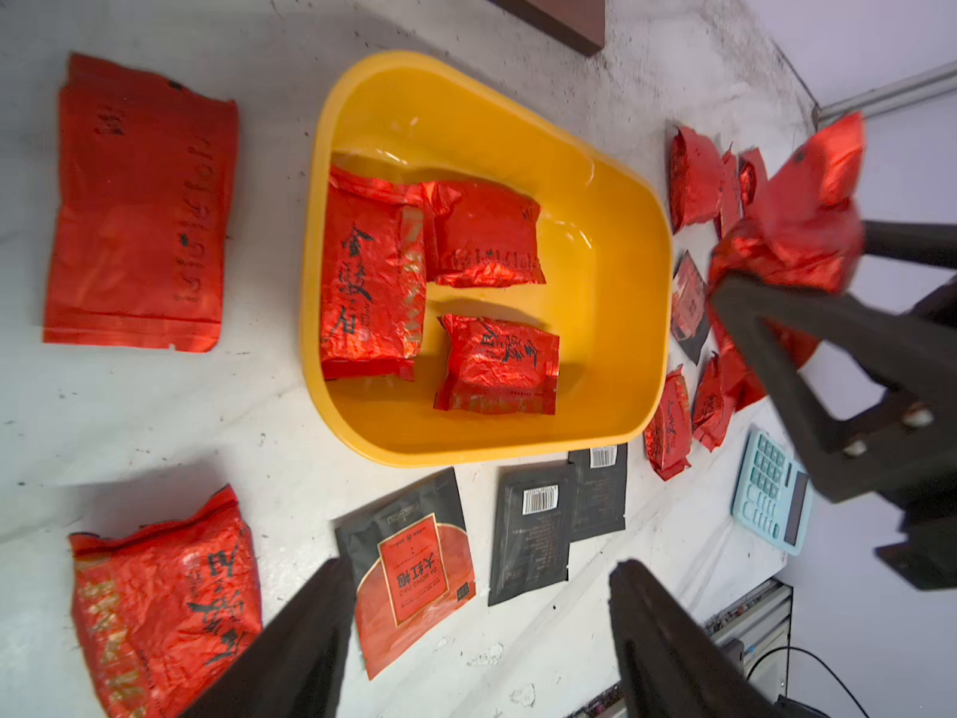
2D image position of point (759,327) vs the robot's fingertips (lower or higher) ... higher
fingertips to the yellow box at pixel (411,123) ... 20 centimeters
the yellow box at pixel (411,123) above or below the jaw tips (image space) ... above
